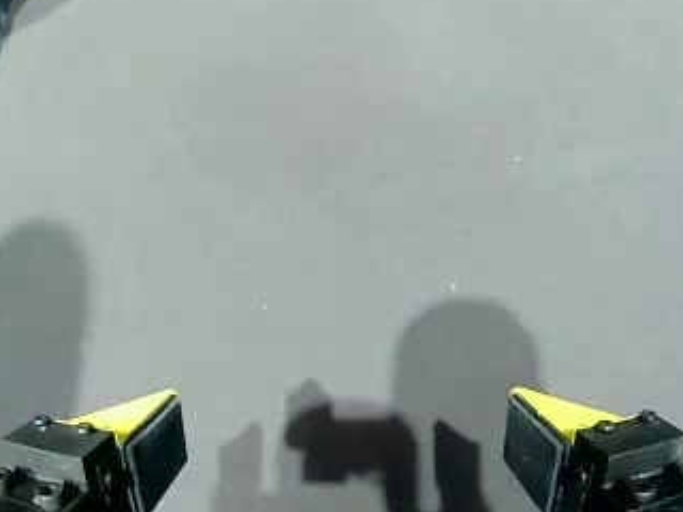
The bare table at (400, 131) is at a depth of 26.1 centimeters.
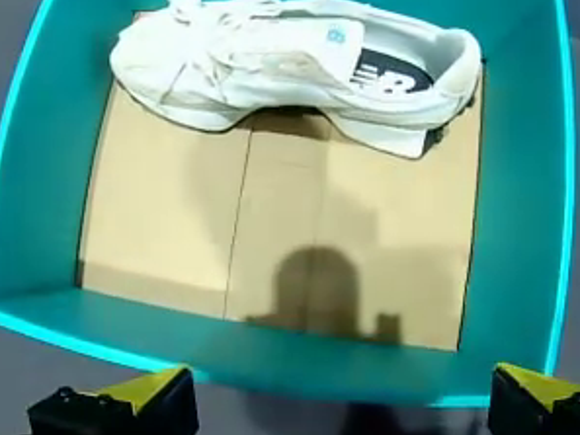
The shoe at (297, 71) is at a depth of 24.5 centimeters.
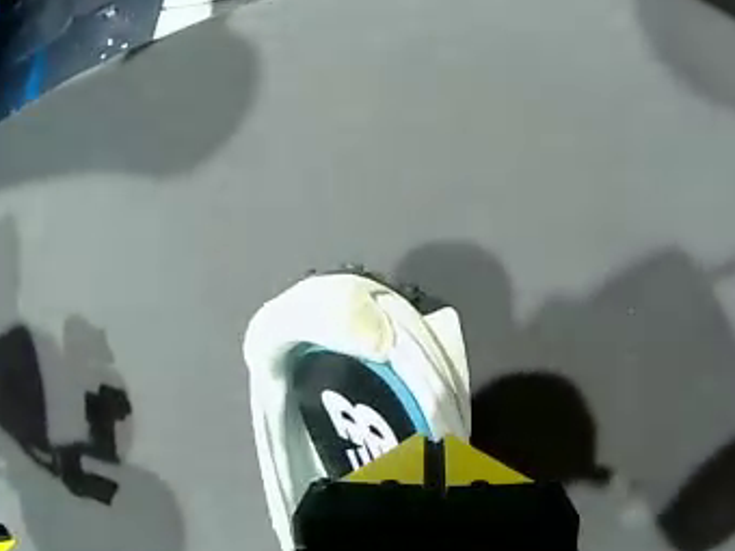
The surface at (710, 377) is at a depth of 20.2 centimeters.
